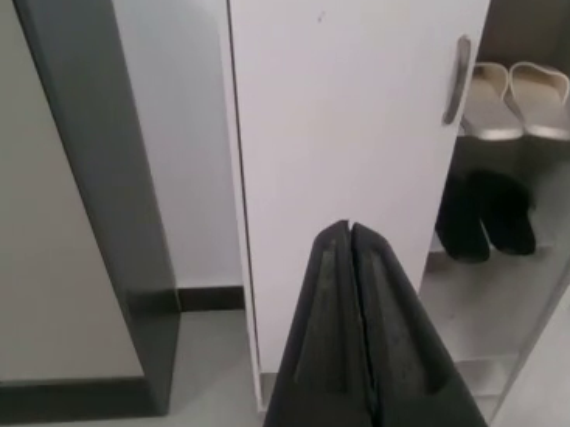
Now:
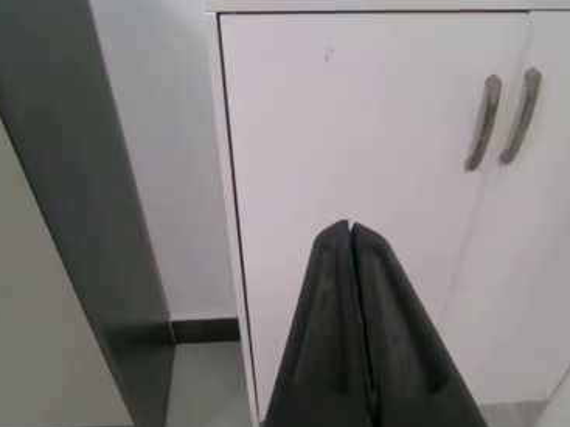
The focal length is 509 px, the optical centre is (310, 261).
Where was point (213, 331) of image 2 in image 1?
[217, 299]
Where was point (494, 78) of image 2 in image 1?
[464, 38]
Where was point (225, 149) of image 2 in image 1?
[232, 103]
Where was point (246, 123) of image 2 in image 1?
[249, 79]
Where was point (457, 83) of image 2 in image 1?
[433, 43]
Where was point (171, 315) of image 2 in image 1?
[177, 283]
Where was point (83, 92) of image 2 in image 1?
[102, 62]
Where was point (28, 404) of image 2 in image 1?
[49, 352]
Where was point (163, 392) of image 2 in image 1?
[171, 353]
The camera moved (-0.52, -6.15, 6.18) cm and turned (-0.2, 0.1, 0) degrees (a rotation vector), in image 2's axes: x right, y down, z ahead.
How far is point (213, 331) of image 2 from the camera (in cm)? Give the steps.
Same point in image 1: (217, 299)
Lens distortion: small
With the camera's turn undone = (217, 299) rotated by (0.2, -0.1, 0) degrees = (216, 297)
Shift in y = 297 - 331 = -34 px
Pixels from centre = 297 - 261 = 36 px
Depth = (focal length * move down - pixels from centre * move ahead) / shift = (509 * (-6.15) - 36 * 6.18) / (-34) = (-3130.35 - 222.48) / (-34) = -3352.83 / (-34) = 98.6 cm
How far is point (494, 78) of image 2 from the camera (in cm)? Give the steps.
Same point in image 1: (464, 38)
Lens distortion: small
With the camera's turn undone = (464, 38) rotated by (0.2, -0.1, 0) degrees = (463, 36)
Shift in y = 36 - 78 = -42 px
Pixels from centre = 36 - 261 = -225 px
Depth = (focal length * move down - pixels from centre * move ahead) / shift = (509 * (-6.15) - (-225) * 6.18) / (-42) = (-3130.35 - (-1390.5)) / (-42) = -1739.85 / (-42) = 41.4 cm
